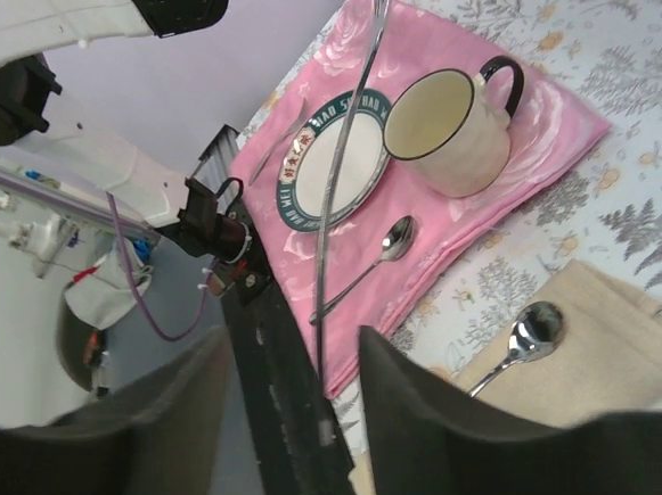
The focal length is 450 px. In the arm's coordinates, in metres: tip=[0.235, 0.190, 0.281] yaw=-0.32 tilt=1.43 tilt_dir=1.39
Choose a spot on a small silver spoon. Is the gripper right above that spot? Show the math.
Small silver spoon: at (537, 336)
Going straight down, the gripper lands at: (562, 434)
Offset right in the image ~ 0.011 m (as if seen from straight overhead; perspective puts the point's pixel left of the landing spot)
Offset up in the image ~ 0.062 m
Image right, in the arm's axes = (cos(yaw), sin(yaw)) = (cos(-0.32), sin(-0.32)) = (0.949, -0.315)
Image up, in the arm's axes = (-sin(yaw), cos(yaw)) = (0.315, 0.949)
Move = offset right * image right + offset up * image up = 0.011 * (0.949, -0.315) + 0.062 * (0.315, 0.949) = (0.030, 0.055) m
New position = tip + move = (0.235, 0.190) + (0.030, 0.055) = (0.265, 0.245) m
Distance to move = sqrt(0.030**2 + 0.055**2) = 0.063 m
Lined up (within 0.02 m)? 0.063 >= 0.02, so no
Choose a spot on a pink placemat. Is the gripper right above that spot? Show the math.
Pink placemat: at (554, 128)
Going straight down, the gripper lands at: (562, 434)
Offset right in the image ~ 0.066 m
Offset up in the image ~ 0.227 m
Image right, in the arm's axes = (cos(yaw), sin(yaw)) = (cos(-0.32), sin(-0.32)) = (0.949, -0.315)
Image up, in the arm's axes = (-sin(yaw), cos(yaw)) = (0.315, 0.949)
Move = offset right * image right + offset up * image up = 0.066 * (0.949, -0.315) + 0.227 * (0.315, 0.949) = (0.134, 0.195) m
New position = tip + move = (0.235, 0.190) + (0.134, 0.195) = (0.369, 0.385) m
Distance to move = sqrt(0.134**2 + 0.195**2) = 0.237 m
Lined up (within 0.02 m)? 0.237 >= 0.02, so no
